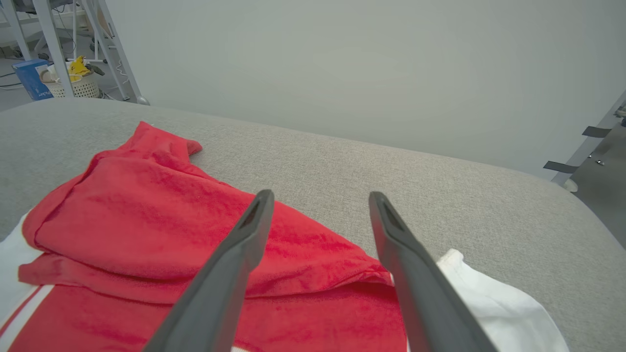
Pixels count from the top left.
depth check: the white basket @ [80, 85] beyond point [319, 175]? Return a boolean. True
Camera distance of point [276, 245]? Approximately 20.4 cm
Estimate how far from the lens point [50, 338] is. Approximately 15.3 cm
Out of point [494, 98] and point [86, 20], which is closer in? Point [494, 98]
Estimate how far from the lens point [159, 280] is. Approximately 18.4 cm
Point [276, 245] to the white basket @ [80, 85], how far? Approximately 160.5 cm
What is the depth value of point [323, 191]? Approximately 28.7 cm
